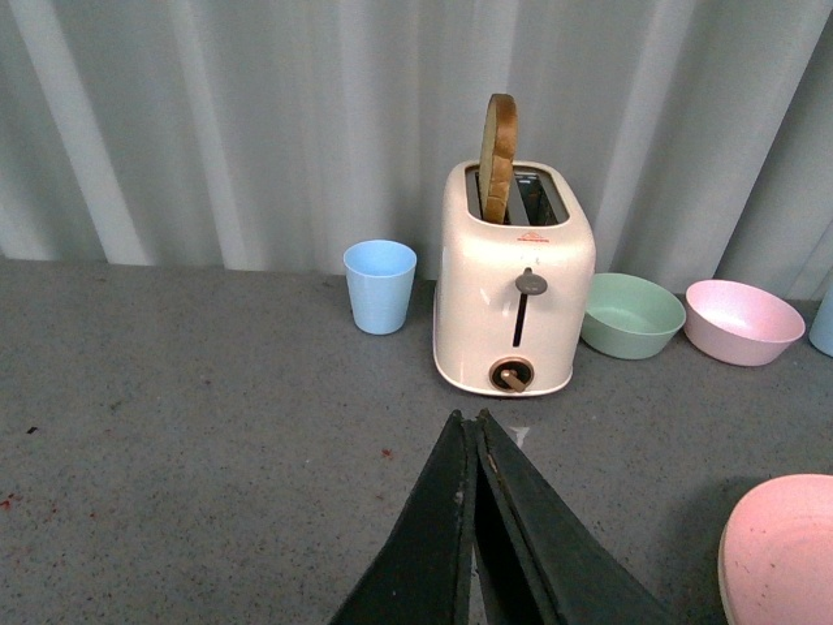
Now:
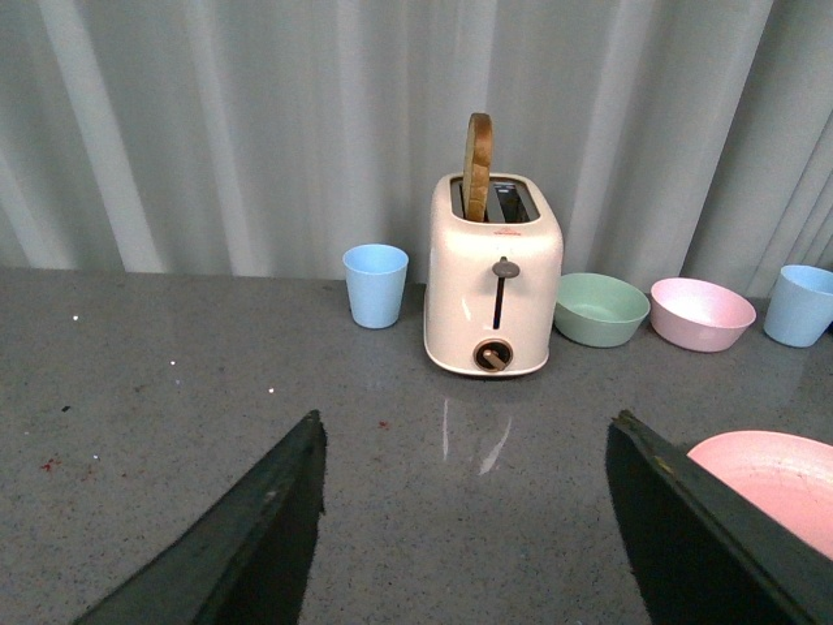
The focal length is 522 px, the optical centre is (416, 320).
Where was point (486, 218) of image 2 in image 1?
[506, 217]
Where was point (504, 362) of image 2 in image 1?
[523, 383]
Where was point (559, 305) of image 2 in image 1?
[586, 316]
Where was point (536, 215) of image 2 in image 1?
[565, 215]
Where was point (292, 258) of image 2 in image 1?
[288, 251]
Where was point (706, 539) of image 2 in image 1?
on the gripper
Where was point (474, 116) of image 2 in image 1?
[495, 97]
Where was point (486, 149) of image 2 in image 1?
[509, 138]
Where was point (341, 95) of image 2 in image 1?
[342, 71]
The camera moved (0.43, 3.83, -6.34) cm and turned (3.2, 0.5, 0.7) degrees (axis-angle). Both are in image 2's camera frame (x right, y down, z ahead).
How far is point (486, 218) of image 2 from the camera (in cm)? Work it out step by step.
Same point in image 1: (506, 217)
Lens distortion: small
Corrected for the turn = (506, 217) rotated by (-3.2, -0.5, -0.7) degrees = (499, 246)
Disparity in y = 246 - 218 = 28 px
Pixels from centre = 246 - 320 = -74 px
Depth = (focal length * move down - pixels from centre * move ahead) / disparity = (522 * 3.83 - (-74) * (-6.34)) / 28 = (1999.26 - 469.16) / 28 = 1530.1 / 28 = 54.6 cm
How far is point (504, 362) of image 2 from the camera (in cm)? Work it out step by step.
Same point in image 1: (523, 383)
Lens distortion: small
Corrected for the turn = (523, 383) rotated by (-3.2, -0.5, -0.7) degrees = (520, 411)
Disparity in y = 411 - 362 = 49 px
Pixels from centre = 411 - 320 = 91 px
Depth = (focal length * move down - pixels from centre * move ahead) / disparity = (522 * 3.83 - 91 * (-6.34)) / 49 = (1999.26 - (-576.94)) / 49 = 2576.2 / 49 = 52.6 cm
